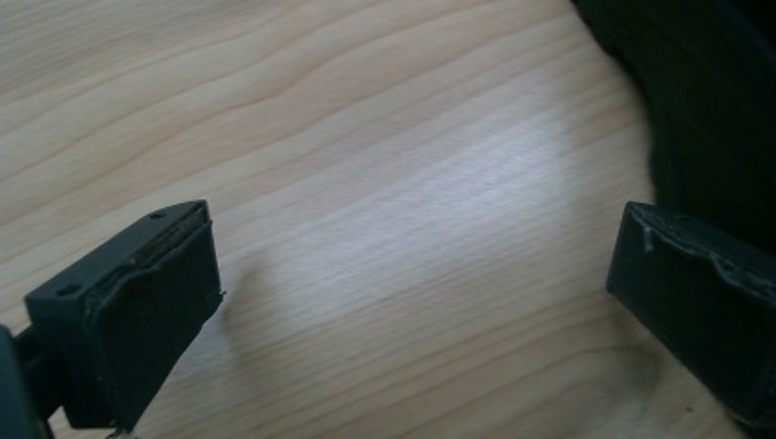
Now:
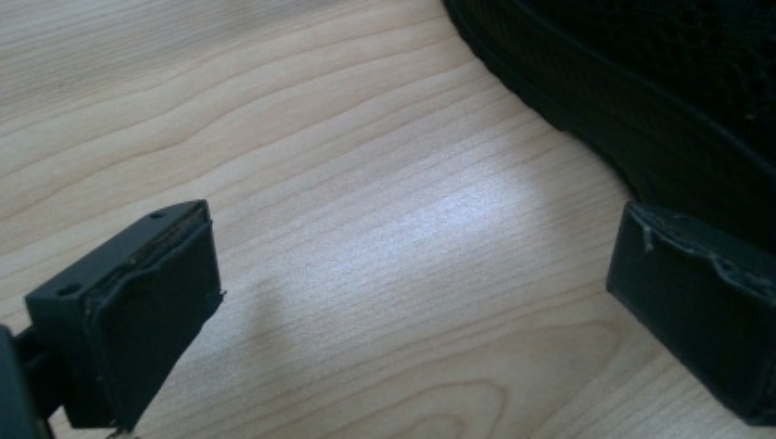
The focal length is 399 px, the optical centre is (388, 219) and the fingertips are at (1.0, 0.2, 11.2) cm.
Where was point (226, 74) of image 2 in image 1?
[318, 21]
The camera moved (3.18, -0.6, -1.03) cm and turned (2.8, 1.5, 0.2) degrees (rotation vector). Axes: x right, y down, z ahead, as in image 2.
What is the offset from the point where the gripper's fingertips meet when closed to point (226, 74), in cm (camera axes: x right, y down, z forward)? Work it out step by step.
Match in image 1: (318, 21)
Lens distortion: small
Without the rotation = (318, 21) rotated by (-2.8, -1.5, -0.2) degrees = (308, 44)
Shift in x = 308 - 226 = 82 px
Pixels from centre = 308 - 388 = -80 px
Depth = (focal length * move right - pixels from centre * move ahead) / shift = (399 * 3.18 - (-80) * (-1.03)) / 82 = (1268.82 - 82.4) / 82 = 1186.42 / 82 = 14.5 cm
Right of the camera = (x - centre x) * depth / focal length = (226 - 388) * 14.5 / 399 = -5.9 cm
Down from the camera = (y - centre y) * depth / focal length = (74 - 219) * 14.5 / 399 = -5.3 cm
Offset = (right, down, depth) - fingertips = (-5.9, -5.3, 14.5) - (1.0, 0.2, 11.2) = (-6.9, -5.5, 3.3) cm
If I closed now, would that point be between the fingertips? no
